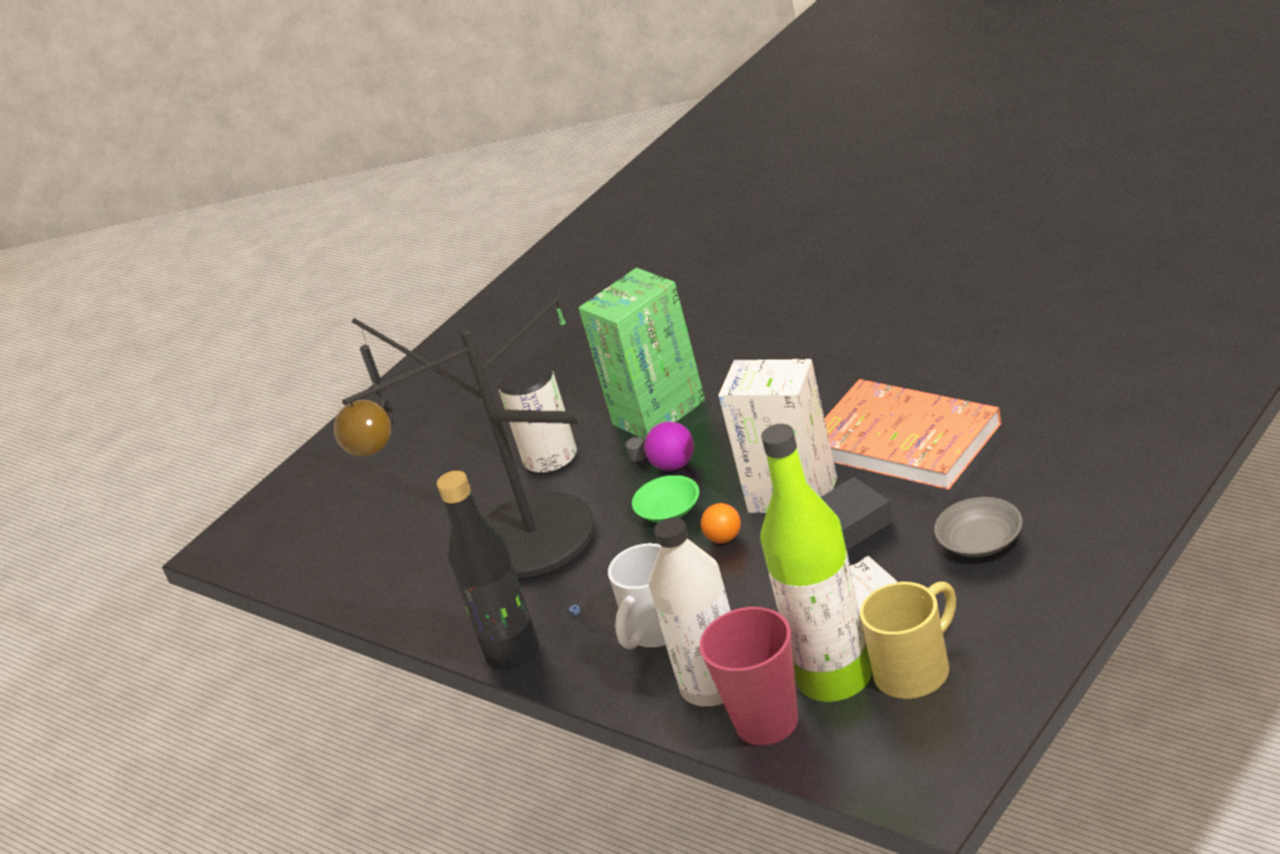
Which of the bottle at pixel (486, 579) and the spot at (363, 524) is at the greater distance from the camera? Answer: That would be the spot at (363, 524).
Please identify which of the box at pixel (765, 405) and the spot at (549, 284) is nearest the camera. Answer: Looks like the box at pixel (765, 405).
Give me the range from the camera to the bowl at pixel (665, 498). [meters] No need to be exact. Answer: Estimated at 2.3 m.
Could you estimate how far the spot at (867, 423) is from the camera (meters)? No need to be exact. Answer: 2.3 m.
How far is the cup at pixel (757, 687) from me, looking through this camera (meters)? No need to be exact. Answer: 1.9 m from the camera.
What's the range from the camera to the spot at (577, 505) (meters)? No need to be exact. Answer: The camera is 2.3 m from the spot at (577, 505).
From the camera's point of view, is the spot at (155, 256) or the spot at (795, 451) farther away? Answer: I think the spot at (155, 256).
